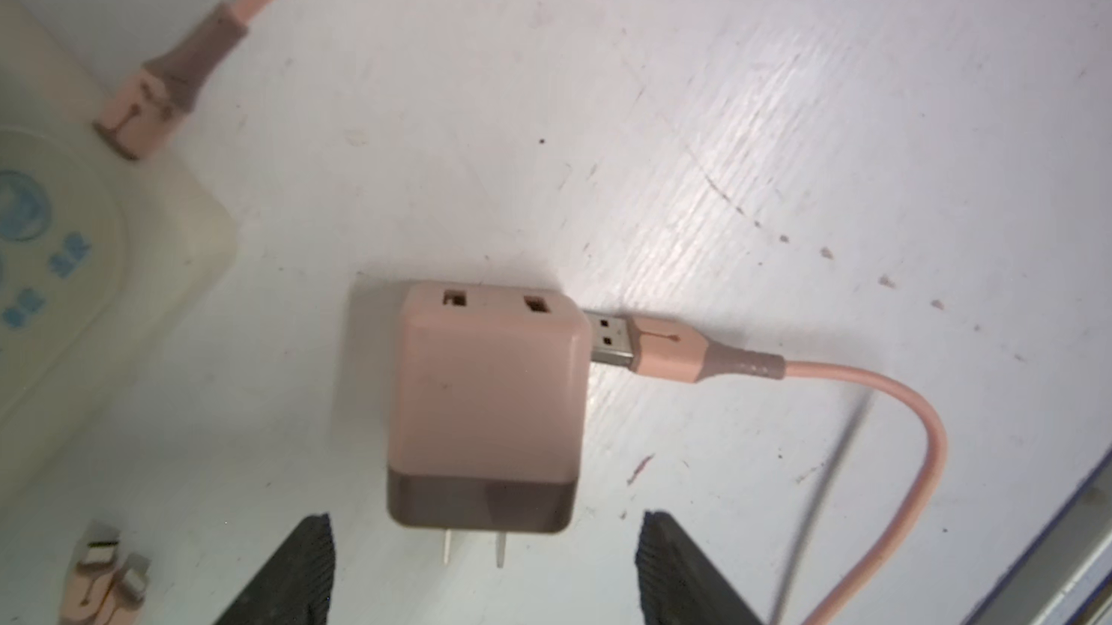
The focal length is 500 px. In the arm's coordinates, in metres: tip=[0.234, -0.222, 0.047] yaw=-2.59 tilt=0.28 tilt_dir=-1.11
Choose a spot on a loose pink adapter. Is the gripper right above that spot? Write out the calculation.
Loose pink adapter: at (484, 418)
Where the gripper would land: (490, 503)
Gap right in the picture ~ -0.002 m
Gap up in the picture ~ 0.019 m
Picture right, in the arm's axes = (cos(yaw), sin(yaw)) = (cos(-2.59), sin(-2.59)) = (-0.852, -0.524)
Picture up, in the arm's axes = (-sin(yaw), cos(yaw)) = (0.524, -0.852)
Move = gap right * picture right + gap up * picture up = -0.002 * (-0.852, -0.524) + 0.019 * (0.524, -0.852) = (0.012, -0.015) m
New position = tip + move = (0.234, -0.222) + (0.012, -0.015) = (0.246, -0.237) m
Length of the move = sqrt(0.012**2 + (-0.015)**2) = 0.019 m
Lined up (within 0.02 m)? 0.019 < 0.02, so yes
